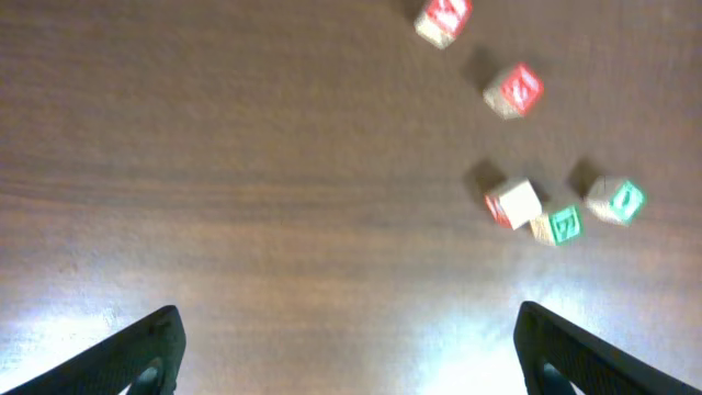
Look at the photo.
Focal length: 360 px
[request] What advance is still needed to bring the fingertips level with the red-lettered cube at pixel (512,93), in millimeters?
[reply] Something like 233 mm.
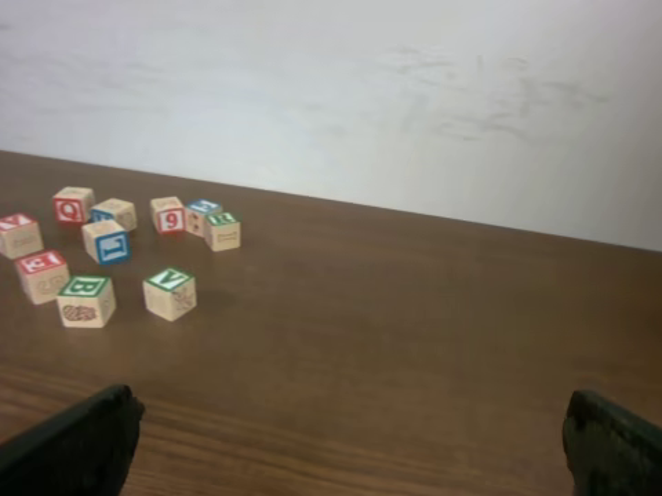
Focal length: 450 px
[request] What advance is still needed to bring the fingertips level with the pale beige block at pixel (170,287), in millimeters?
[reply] Something like 245 mm.
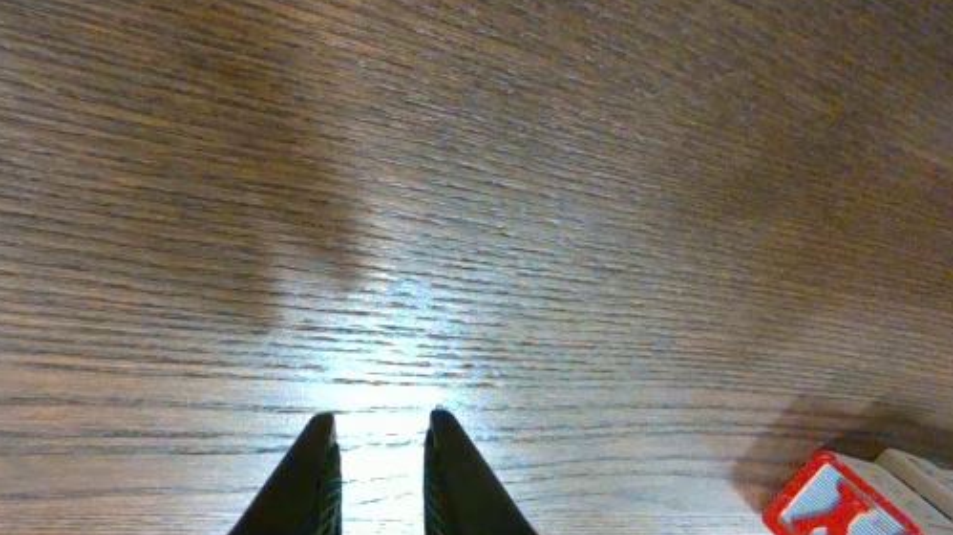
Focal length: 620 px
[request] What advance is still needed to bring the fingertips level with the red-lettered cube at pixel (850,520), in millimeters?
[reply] Something like 46 mm.
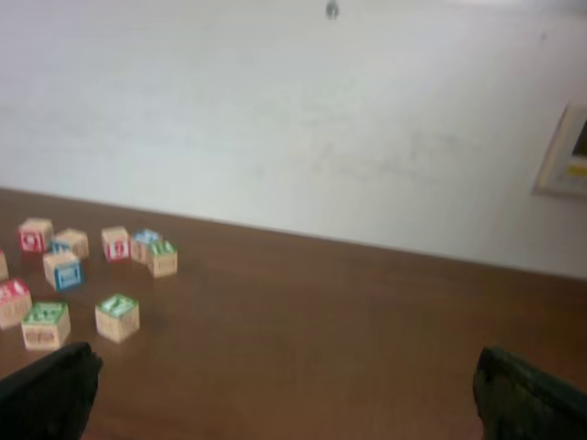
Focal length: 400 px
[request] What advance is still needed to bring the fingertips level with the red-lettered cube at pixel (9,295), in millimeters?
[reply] Something like 248 mm.
